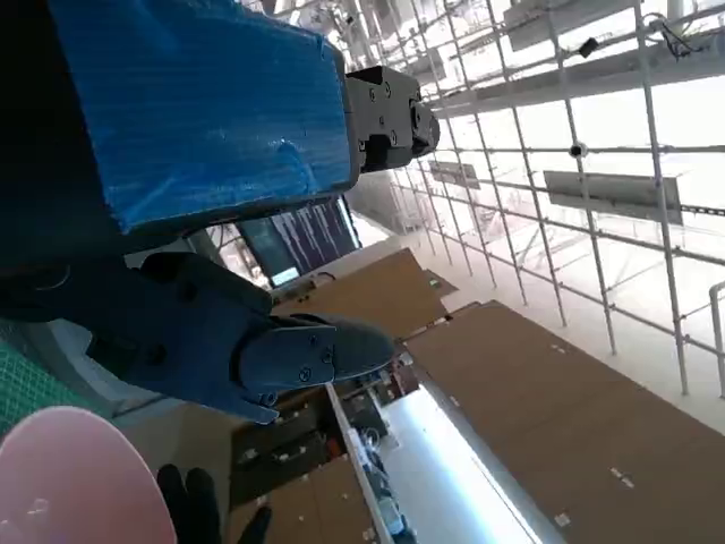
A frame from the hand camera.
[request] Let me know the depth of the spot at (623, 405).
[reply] 2.202 metres
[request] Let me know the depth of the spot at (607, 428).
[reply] 2.110 metres
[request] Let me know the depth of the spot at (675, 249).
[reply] 2.653 metres
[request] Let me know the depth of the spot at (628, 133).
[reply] 2.607 metres
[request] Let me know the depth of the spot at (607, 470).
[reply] 1.922 metres
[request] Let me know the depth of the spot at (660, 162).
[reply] 2.498 metres
